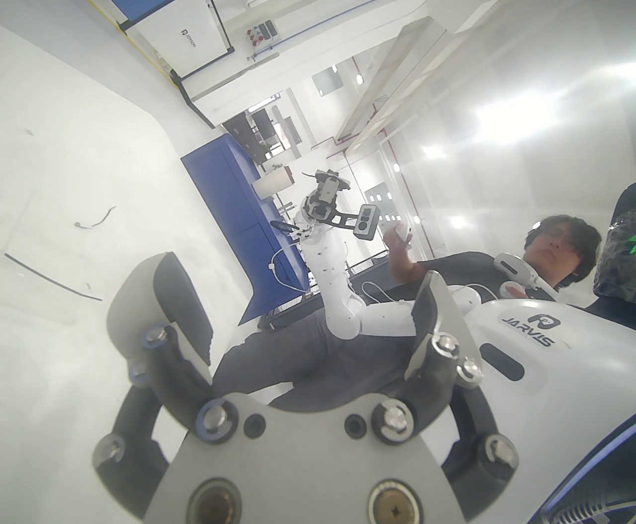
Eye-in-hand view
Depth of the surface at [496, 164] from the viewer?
6.33 meters
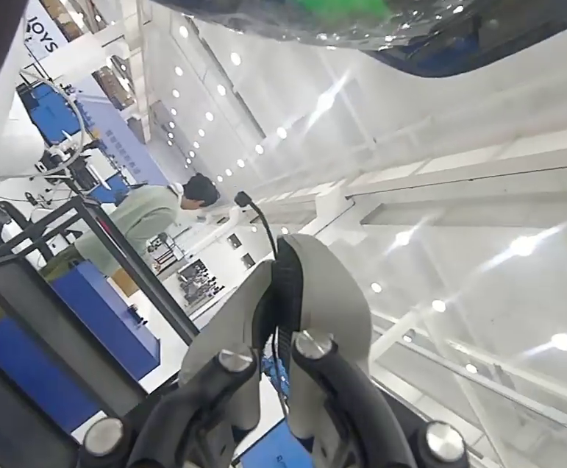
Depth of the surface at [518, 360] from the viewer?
4.95 meters
